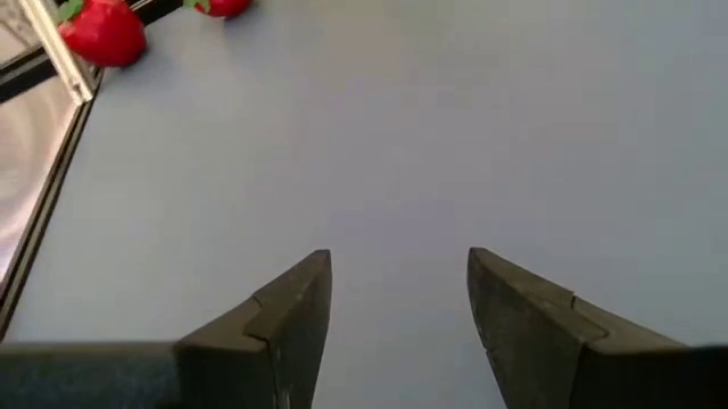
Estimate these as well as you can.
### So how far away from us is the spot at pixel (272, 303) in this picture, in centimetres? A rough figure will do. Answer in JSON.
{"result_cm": 7}

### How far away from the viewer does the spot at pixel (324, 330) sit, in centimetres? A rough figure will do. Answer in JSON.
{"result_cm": 9}

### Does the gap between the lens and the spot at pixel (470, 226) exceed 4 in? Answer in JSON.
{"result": true}

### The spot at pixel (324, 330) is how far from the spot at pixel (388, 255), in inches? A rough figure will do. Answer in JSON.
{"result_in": 3}

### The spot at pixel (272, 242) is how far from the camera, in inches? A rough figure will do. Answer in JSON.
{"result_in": 8}

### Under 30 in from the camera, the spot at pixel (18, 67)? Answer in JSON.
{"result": true}

